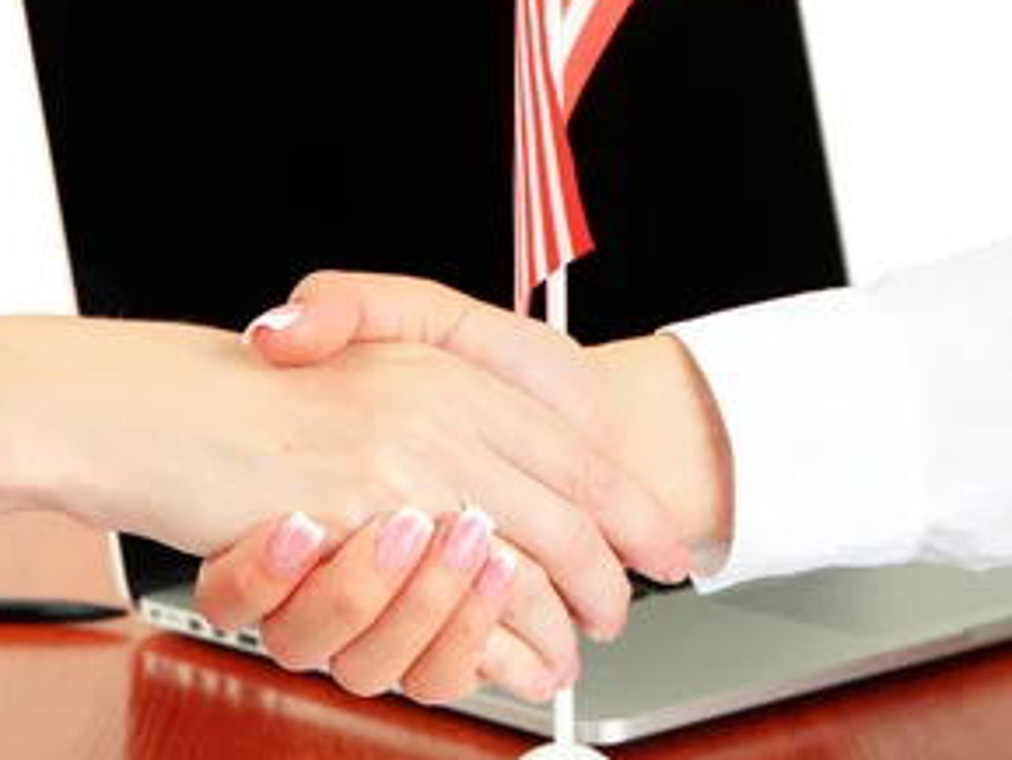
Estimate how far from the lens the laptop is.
1.48 meters
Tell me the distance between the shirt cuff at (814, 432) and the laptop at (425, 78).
0.27 meters
